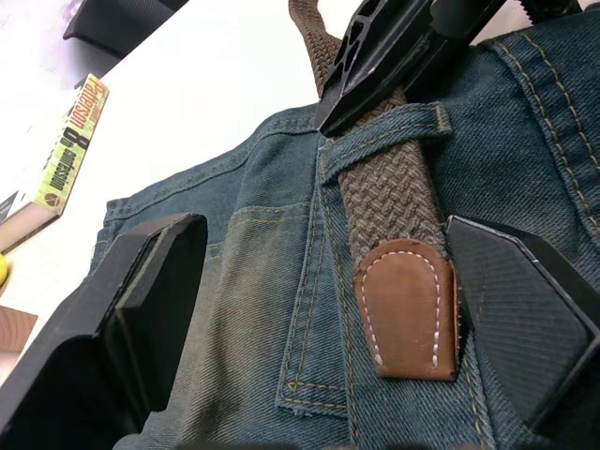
Between the surface at 446,199 and the surface at 588,291, the distance is 6.9 centimetres.
When the surface at 155,116 and the surface at 157,259 are compared by distance to the camera, the closer is the surface at 157,259.
The range from the camera to the surface at 134,360 is 6.1 centimetres.
The distance from the camera to the surface at 588,291 is 6.2 centimetres.
Seen from the camera, the surface at 445,332 lies at a depth of 10.1 centimetres.
